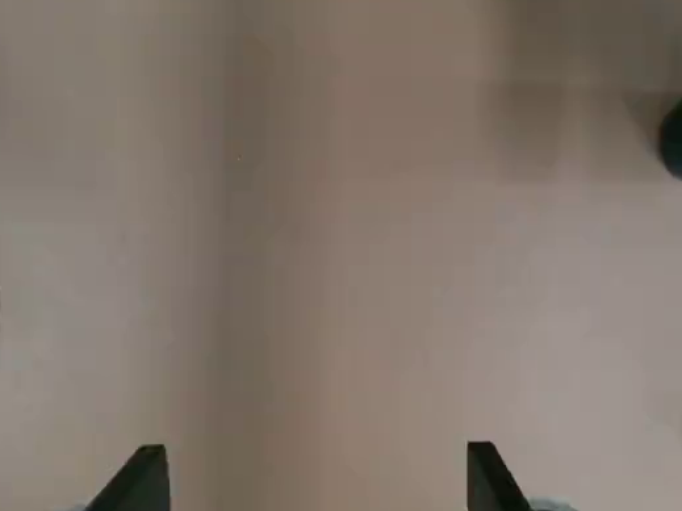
Q: Relative to the camera, is the spot at pixel (x=333, y=284) nearer than the spot at pixel (x=133, y=469)? Answer yes or no.
A: no
Q: Please tell me the depth of the spot at pixel (x=503, y=158) as seen from the camera. Answer in centimetres.
A: I'd estimate 56.2cm.
Q: How far apart are the spot at pixel (x=518, y=66) and the spot at pixel (x=108, y=183) in real space, point to point in centimetres?
A: Close to 46.8cm.
Q: What's the camera's distance to the spot at pixel (x=108, y=183) in centimetres?
A: Roughly 56.8cm from the viewpoint.
Q: How far does the spot at pixel (x=611, y=72) sit from the spot at pixel (x=503, y=158) in centimetres?
A: Approximately 14.8cm.
Q: Distance, the spot at pixel (x=498, y=164) to the spot at pixel (x=333, y=284) in centimetres?
A: Best guess: 22.8cm.
